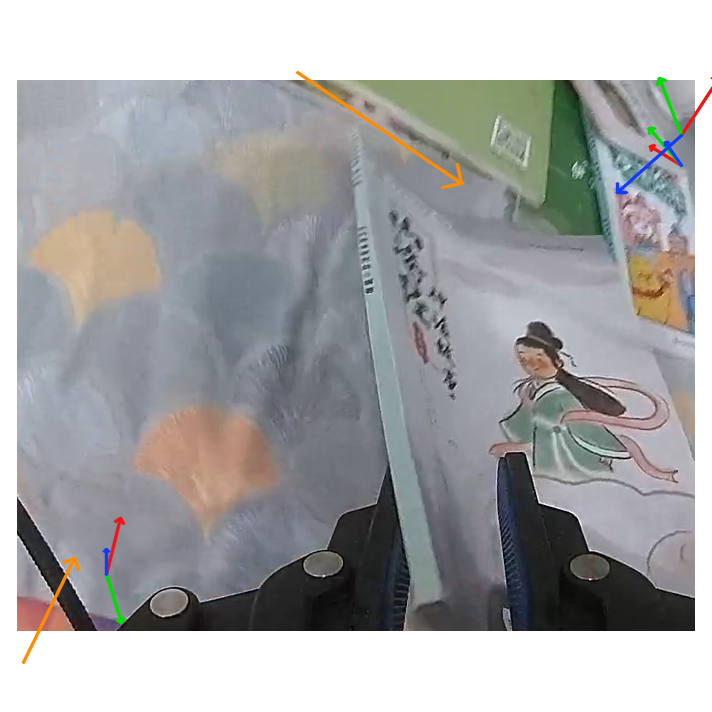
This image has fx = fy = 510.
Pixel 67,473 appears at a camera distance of 16.7 centimetres.
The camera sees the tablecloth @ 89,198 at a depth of 19.2 centimetres.
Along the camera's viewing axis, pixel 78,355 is 17.9 centimetres out.
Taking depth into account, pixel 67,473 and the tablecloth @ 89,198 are 11.2 centimetres apart.
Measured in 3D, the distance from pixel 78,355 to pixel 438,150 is 22.4 centimetres.
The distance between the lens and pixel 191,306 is 20.3 centimetres.
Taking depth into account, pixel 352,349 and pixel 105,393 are 11.0 centimetres apart.
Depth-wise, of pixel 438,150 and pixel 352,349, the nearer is pixel 352,349.
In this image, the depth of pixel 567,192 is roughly 32.1 centimetres.
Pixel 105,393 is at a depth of 18.1 centimetres.
